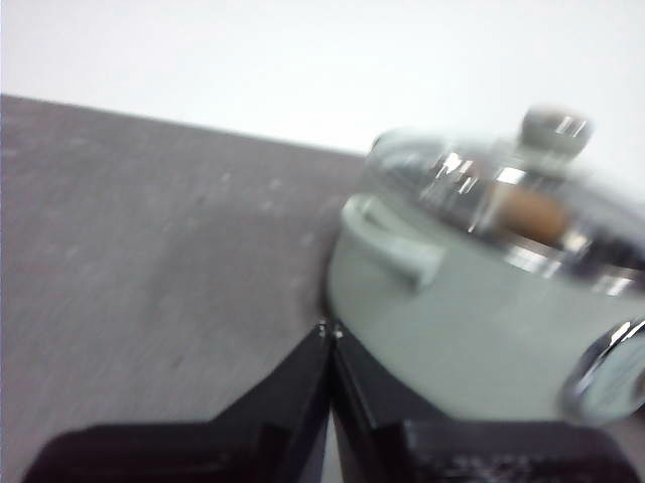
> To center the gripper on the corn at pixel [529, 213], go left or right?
right
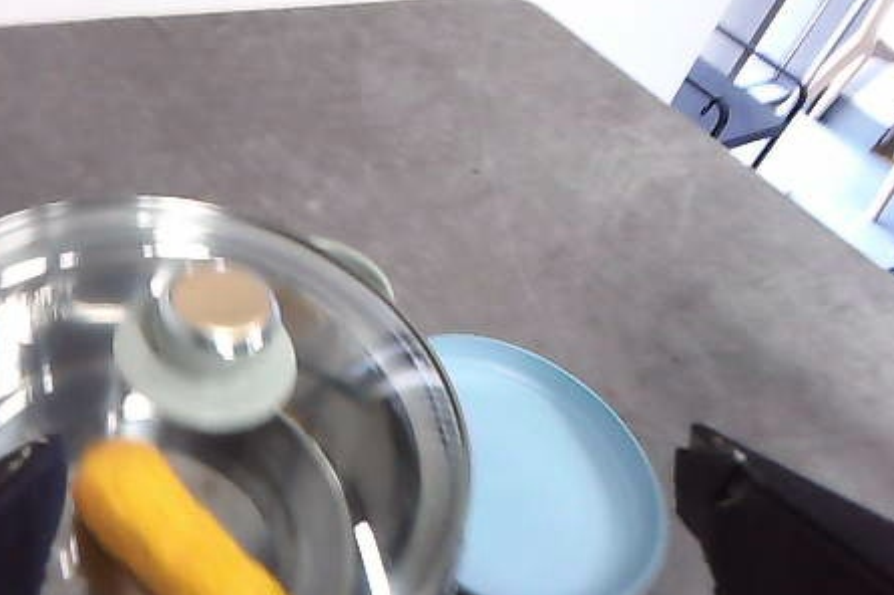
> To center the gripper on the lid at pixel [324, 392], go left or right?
left
